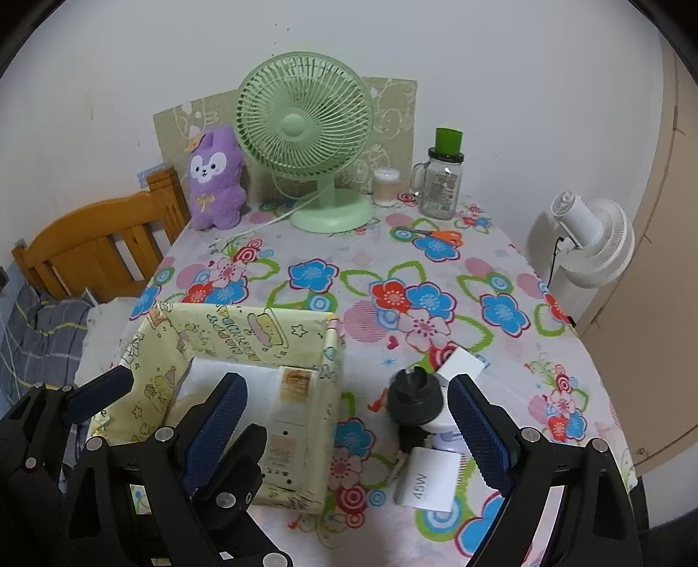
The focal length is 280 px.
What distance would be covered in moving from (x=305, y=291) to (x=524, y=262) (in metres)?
0.40

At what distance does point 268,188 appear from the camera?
60.8 centimetres

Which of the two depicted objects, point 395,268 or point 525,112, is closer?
point 395,268

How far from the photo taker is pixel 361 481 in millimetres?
201

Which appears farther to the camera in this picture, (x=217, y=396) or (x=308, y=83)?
(x=308, y=83)

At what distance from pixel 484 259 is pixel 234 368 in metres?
0.42

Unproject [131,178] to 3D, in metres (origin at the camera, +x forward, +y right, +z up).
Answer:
(0.511, -0.562, 0.285)

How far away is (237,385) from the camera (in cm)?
10.0

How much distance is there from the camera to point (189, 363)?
0.924 feet

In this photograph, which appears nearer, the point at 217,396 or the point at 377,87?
the point at 217,396

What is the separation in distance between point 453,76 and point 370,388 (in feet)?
2.10

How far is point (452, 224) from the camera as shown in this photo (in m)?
0.53

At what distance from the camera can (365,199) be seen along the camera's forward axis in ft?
1.86

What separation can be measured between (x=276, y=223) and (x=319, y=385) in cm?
43.1

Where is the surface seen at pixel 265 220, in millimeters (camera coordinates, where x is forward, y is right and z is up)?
(556, -176, 136)

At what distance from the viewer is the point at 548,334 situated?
12.39 inches

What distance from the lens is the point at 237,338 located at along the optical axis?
251 millimetres
